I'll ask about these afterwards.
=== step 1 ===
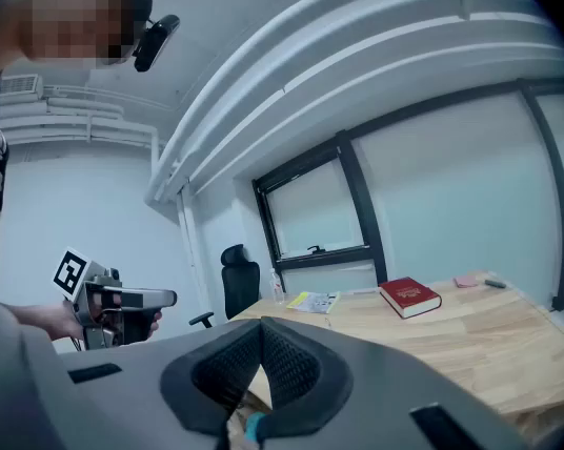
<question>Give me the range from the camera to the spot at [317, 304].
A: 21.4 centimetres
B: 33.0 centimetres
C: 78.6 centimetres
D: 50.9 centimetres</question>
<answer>C</answer>
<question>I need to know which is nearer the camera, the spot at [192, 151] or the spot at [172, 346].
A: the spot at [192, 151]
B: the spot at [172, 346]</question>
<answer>B</answer>
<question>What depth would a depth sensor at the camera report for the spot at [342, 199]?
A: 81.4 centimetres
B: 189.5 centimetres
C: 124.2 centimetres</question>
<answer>C</answer>
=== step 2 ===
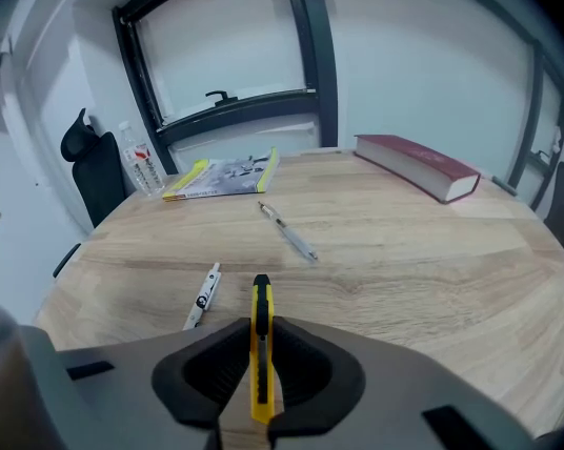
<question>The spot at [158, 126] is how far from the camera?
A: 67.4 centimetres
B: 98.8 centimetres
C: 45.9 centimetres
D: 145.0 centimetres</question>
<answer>A</answer>
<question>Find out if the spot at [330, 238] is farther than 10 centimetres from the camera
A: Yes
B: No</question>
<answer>A</answer>
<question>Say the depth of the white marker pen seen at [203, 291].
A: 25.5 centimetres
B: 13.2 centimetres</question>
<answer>B</answer>
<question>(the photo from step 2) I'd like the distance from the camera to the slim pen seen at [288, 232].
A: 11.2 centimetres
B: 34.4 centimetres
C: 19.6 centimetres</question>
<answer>C</answer>
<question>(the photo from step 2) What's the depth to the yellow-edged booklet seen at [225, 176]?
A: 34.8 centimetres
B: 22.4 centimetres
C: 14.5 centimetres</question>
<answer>A</answer>
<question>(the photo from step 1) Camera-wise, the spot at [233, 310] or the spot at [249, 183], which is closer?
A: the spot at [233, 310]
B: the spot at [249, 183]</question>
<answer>A</answer>
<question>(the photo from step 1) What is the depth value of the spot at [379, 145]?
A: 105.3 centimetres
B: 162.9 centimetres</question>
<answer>A</answer>
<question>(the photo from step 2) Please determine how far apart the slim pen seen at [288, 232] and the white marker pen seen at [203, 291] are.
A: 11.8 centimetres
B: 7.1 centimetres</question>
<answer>A</answer>
